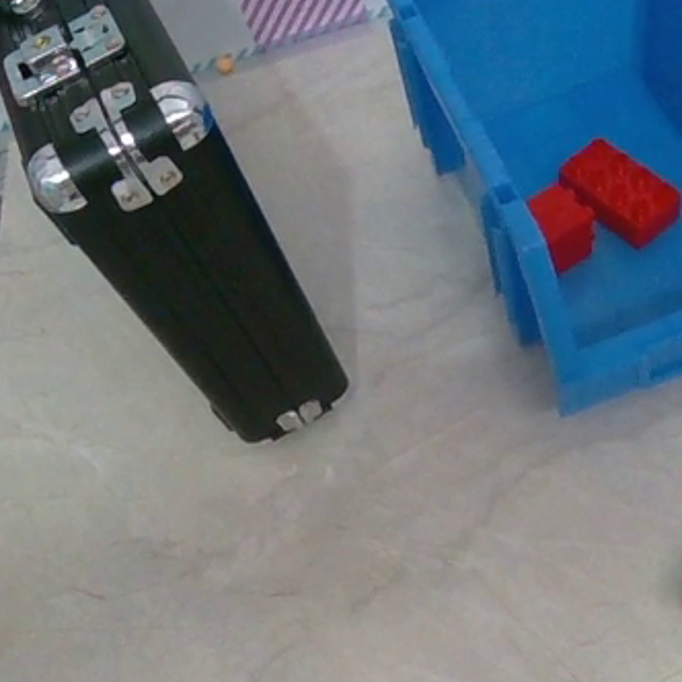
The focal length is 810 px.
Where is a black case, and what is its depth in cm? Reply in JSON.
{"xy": [183, 245], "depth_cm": 29.5}
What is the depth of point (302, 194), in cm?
52.1
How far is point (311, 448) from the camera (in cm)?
43.9
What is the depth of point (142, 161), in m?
0.261
